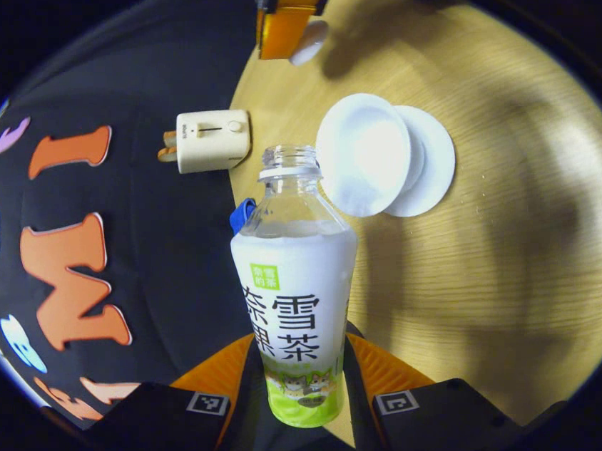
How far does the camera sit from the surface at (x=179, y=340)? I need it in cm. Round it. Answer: 49 cm
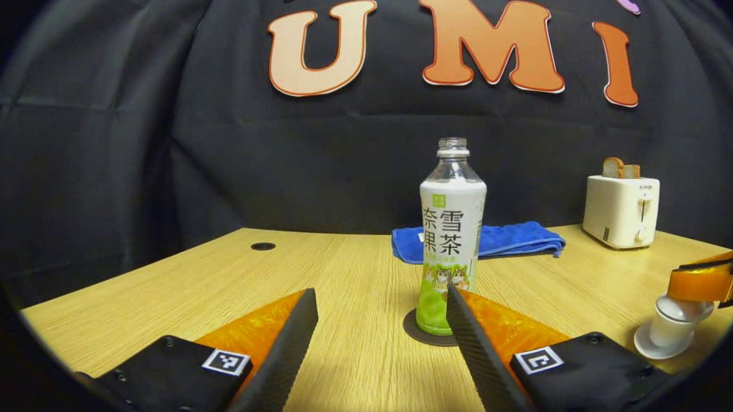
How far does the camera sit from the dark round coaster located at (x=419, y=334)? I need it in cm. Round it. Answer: 25 cm
